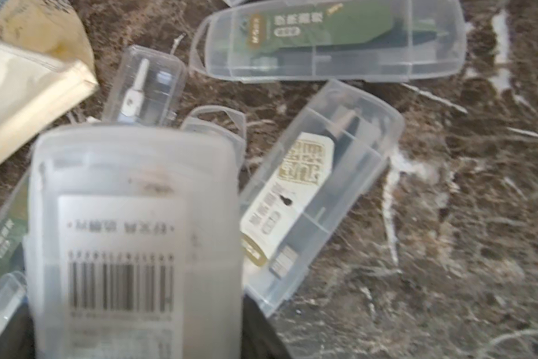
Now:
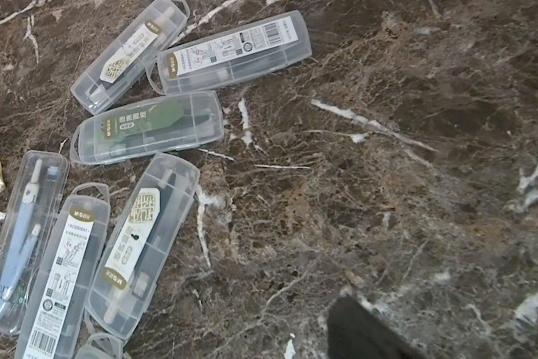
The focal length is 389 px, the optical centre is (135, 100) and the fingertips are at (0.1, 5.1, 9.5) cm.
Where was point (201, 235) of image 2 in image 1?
[387, 215]
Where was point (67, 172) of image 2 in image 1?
[183, 82]
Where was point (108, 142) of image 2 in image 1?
[251, 52]
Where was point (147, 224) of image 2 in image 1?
[307, 187]
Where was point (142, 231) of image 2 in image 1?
[298, 195]
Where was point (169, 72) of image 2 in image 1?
out of view
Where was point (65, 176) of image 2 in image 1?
[181, 88]
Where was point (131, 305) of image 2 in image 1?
[265, 284]
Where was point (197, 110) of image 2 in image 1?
[416, 22]
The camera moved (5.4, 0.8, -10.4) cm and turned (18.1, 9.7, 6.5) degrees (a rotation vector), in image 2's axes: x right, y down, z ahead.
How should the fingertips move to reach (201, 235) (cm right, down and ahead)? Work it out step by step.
Match in image 1: (387, 215)
Lens distortion: small
With the camera's turn undone = (387, 215) rotated by (-18.1, -9.7, -6.5) degrees = (347, 318)
Disparity in x = 347 − 201 = 146 px
Pixels from centre = 347 − 135 = 212 px
Depth = (focal length × move right − pixels from centre × move ahead) / disparity = (389 × 5.4 − 212 × (-10.4)) / 146 = (2100.6 − (-2204.8)) / 146 = 4305.4 / 146 = 29.5 cm
Right of the camera ≈ 5.0 cm
Down from the camera ≈ 9.5 cm
Offset = (right, down, depth) − fingertips = (5.0, 9.5, 29.5) − (0.1, 5.1, 9.5) = (4.9, 4.4, 20.0) cm
Would closing now pinch that exact spot? no
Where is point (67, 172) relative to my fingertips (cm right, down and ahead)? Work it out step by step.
Match in image 1: (183, 82)
Lens distortion: small
With the camera's turn undone = (183, 82) rotated by (-18.1, -9.7, -6.5) degrees = (122, 206)
Disparity in x = 122 − 67 = 55 px
Pixels from centre = 122 − 135 = -13 px
Depth = (focal length × move right − pixels from centre × move ahead) / disparity = (389 × 5.4 − (-13) × (-10.4)) / 55 = (2100.6 − 135.2) / 55 = 1965.4 / 55 = 35.7 cm
Right of the camera ≈ -6.2 cm
Down from the camera ≈ 6.1 cm
Offset = (right, down, depth) − fingertips = (-6.2, 6.1, 35.7) − (0.1, 5.1, 9.5) = (-6.3, 1.0, 26.2) cm
Would closing now pinch that exact spot? no
